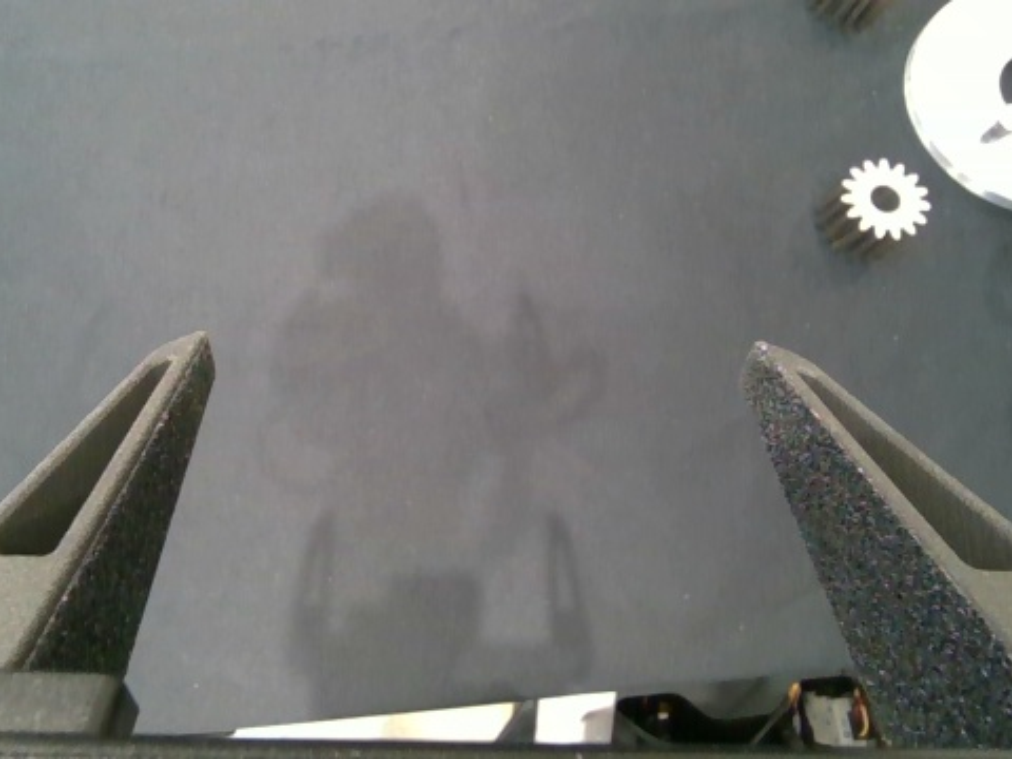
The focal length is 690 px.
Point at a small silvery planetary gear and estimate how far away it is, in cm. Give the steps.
Position in the image: (873, 211)
Edge pixels: (844, 181), (900, 237)
Size in the image = √((900 − 844)² + (237 − 181)²) = 79 px
Actual size ≈ 3.8 cm
Depth = focal length × actual size ÷ size in the image = 690 × 3.8 ÷ 79 = 33.2 cm
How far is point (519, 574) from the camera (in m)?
0.32
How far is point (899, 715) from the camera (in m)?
0.08
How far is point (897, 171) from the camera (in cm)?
33.4
